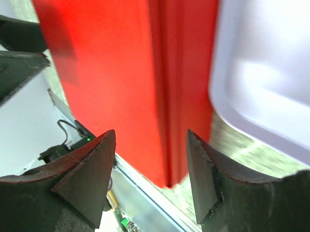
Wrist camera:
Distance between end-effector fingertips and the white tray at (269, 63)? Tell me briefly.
The distance separating the white tray at (269, 63) from the fingertips is 0.099 m.
